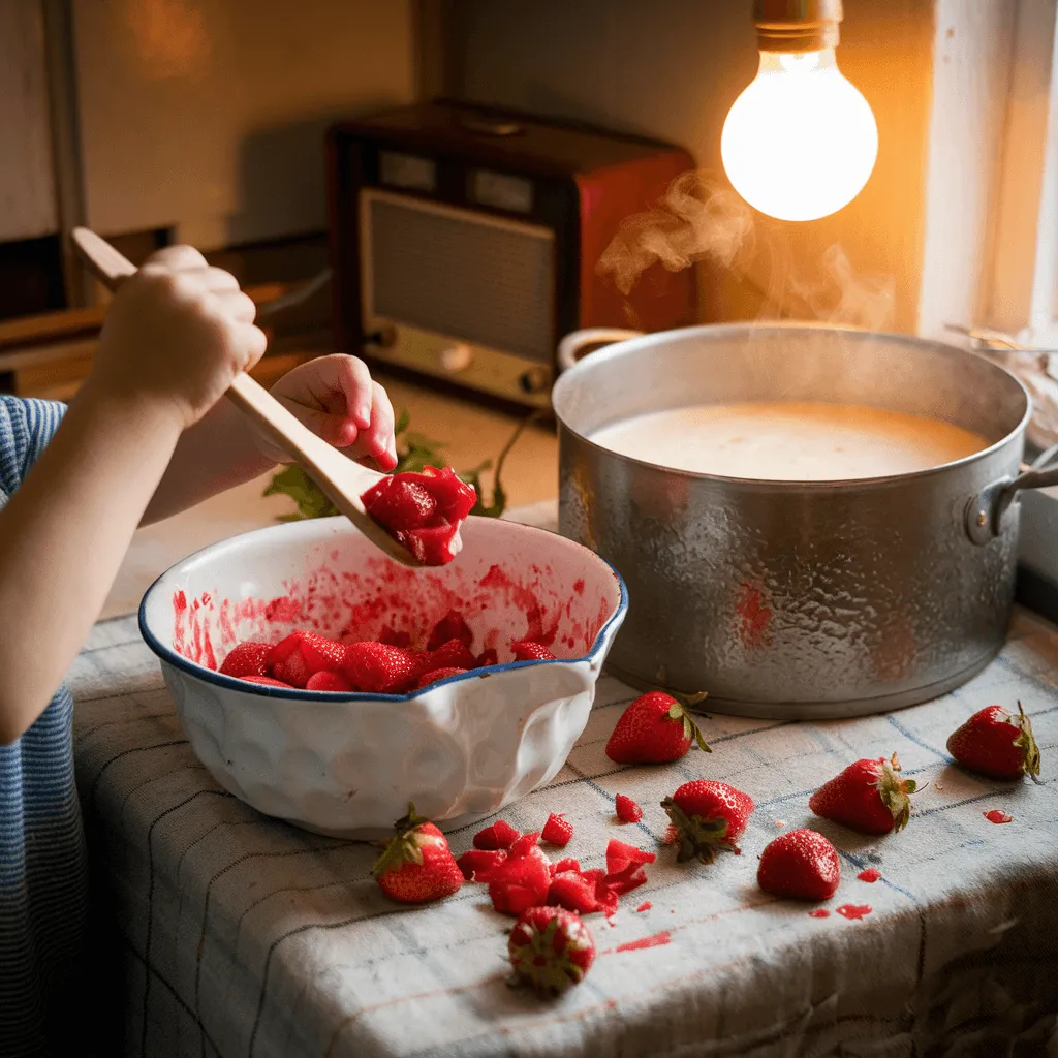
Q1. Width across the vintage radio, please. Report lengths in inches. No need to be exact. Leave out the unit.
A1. 11

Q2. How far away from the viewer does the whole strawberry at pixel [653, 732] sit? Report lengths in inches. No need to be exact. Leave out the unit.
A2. 49

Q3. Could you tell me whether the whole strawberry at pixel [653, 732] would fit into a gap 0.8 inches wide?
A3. no

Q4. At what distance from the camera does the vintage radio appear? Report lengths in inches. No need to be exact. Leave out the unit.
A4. 72

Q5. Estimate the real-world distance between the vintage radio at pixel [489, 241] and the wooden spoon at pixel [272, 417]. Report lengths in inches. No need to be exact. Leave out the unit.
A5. 29

